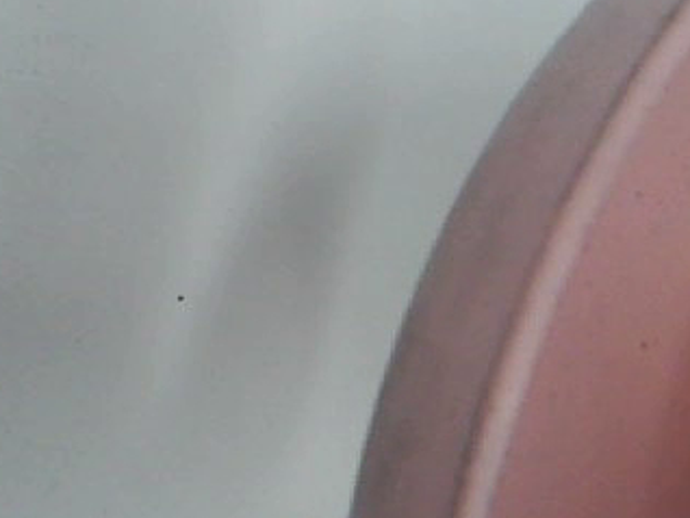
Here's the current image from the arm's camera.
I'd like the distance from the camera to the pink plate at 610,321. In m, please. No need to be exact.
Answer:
0.14
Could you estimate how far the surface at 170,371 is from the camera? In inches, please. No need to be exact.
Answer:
10
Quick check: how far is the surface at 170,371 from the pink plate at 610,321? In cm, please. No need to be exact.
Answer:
13
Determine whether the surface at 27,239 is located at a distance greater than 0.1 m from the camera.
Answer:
yes
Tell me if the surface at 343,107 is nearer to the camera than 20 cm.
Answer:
no
